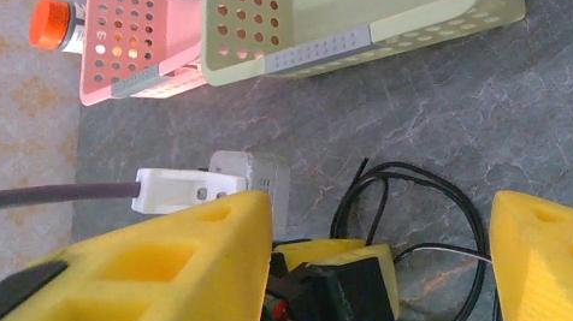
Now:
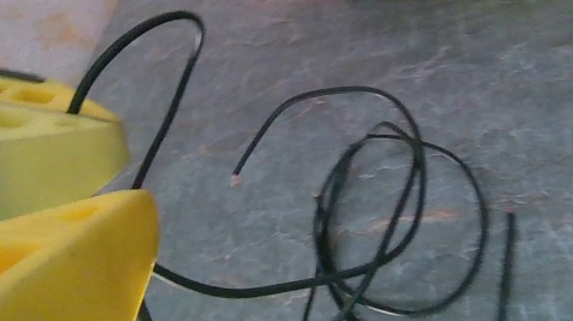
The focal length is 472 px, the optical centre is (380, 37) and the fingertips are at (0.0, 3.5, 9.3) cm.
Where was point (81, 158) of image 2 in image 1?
out of view
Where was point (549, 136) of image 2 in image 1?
[546, 156]
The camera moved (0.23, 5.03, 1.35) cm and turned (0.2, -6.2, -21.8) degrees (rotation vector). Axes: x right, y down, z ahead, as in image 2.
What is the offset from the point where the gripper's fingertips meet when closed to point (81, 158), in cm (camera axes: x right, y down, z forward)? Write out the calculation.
In image 1: out of view, so can't triangulate
Depth: about 13.0 cm
Right of the camera = (x - centre x) * depth / focal length = (81 - 380) * 13.0 / 472 = -8.2 cm
Down from the camera = (y - centre y) * depth / focal length = (158 - 37) * 13.0 / 472 = 3.3 cm
Offset = (right, down, depth) - fingertips = (-8.2, 3.3, 13.0) - (0.0, 3.5, 9.3) = (-8.2, -0.2, 3.7) cm
Between the fingers? no
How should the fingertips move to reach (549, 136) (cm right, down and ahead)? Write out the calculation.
In image 1: (546, 156)
Lens distortion: small
With the camera's turn undone = (546, 156) rotated by (-0.2, 6.2, 21.8) degrees = (545, 228)
Shift in y = 228 - 136 = 92 px
Pixels from centre = 228 - 37 = 191 px
Depth = (focal length * move down - pixels from centre * move ahead) / shift = (472 * 5.03 - 191 * 1.35) / 92 = (2374.16 - 257.85) / 92 = 2116.31 / 92 = 23.0 cm
Right of the camera = (x - centre x) * depth / focal length = (549 - 380) * 23.0 / 472 = 8.2 cm
Down from the camera = (y - centre y) * depth / focal length = (136 - 37) * 23.0 / 472 = 4.8 cm
Offset = (right, down, depth) - fingertips = (8.2, 4.8, 23.0) - (0.0, 3.5, 9.3) = (8.2, 1.3, 13.7) cm
Between the fingers? no
